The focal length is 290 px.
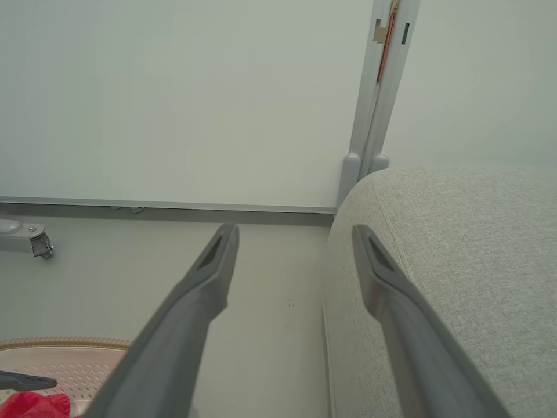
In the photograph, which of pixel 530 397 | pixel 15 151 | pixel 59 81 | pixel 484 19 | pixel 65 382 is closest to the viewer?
pixel 530 397

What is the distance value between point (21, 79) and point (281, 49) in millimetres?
548

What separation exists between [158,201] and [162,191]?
1.50 inches

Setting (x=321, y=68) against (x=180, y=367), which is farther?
(x=321, y=68)

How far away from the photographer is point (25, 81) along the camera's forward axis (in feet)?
1.915

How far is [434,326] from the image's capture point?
0.215 ft

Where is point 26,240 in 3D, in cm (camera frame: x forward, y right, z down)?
(73.6, -66.0, 8.2)

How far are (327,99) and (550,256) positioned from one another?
47.5cm

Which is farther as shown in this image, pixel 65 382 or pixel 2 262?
pixel 2 262

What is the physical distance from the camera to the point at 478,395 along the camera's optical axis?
0.052 metres

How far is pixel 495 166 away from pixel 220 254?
0.430m

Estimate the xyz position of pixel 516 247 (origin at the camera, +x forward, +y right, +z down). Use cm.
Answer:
(23.9, 20.8, 3.3)

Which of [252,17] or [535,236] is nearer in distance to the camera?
[535,236]

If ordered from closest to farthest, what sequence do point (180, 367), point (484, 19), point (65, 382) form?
point (180, 367) < point (65, 382) < point (484, 19)

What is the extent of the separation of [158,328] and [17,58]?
0.776 meters

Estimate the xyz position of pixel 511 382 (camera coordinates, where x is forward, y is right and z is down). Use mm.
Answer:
(163, 141, 106)

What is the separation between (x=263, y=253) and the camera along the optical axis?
71.5cm

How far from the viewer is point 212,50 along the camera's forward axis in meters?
0.547

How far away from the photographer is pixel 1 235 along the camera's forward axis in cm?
65.2

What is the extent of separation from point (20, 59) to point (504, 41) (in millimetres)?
960

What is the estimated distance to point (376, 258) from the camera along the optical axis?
0.089 metres

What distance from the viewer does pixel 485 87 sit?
56.5 centimetres

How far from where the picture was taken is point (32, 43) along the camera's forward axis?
541 millimetres
